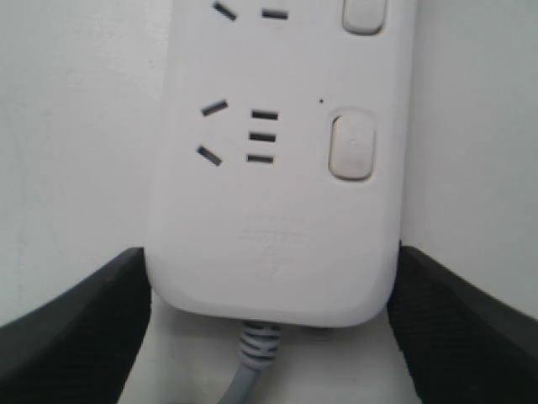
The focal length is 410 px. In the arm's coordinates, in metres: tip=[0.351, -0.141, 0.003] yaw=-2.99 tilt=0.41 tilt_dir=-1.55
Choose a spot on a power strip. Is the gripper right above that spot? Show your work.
Power strip: pixel (275, 215)
Going straight down, the gripper lands at: (273, 293)
Error right in the image ≈ -0.001 m
Error up in the image ≈ 0.022 m
Image right, in the arm's axes = (cos(yaw), sin(yaw)) = (cos(-2.99), sin(-2.99)) = (-0.989, -0.151)
Image up, in the arm's axes = (-sin(yaw), cos(yaw)) = (0.151, -0.989)
Move = error right × image right + error up × image up = -0.001 × (-0.989, -0.151) + 0.022 × (0.151, -0.989) = (0.004, -0.022) m
New position = tip + move = (0.351, -0.141) + (0.004, -0.022) = (0.355, -0.163) m
Length of the move = √(0.004² + (-0.022)²) = 0.022 m
Lined up (within 0.02 m)? 0.022 ≥ 0.02, so no
